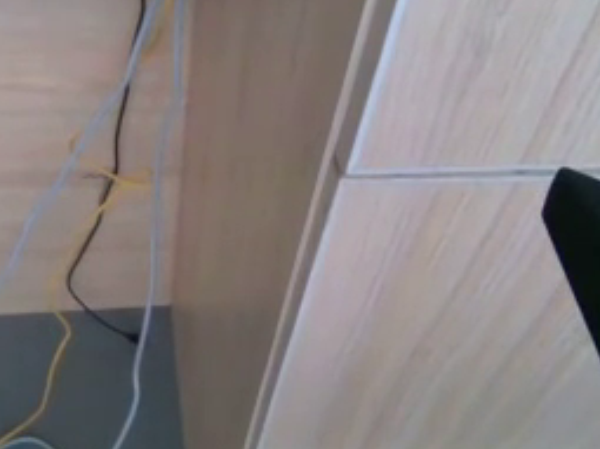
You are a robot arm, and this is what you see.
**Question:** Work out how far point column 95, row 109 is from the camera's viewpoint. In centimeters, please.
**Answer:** approx. 91.9 cm

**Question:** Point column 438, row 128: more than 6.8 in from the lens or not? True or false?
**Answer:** true

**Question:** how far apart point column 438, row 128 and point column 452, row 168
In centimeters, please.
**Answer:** approx. 3.4 cm

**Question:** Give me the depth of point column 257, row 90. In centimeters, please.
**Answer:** approx. 51.8 cm

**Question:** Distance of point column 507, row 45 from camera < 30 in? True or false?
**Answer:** true

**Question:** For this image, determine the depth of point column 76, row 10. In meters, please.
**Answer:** approx. 0.814 m

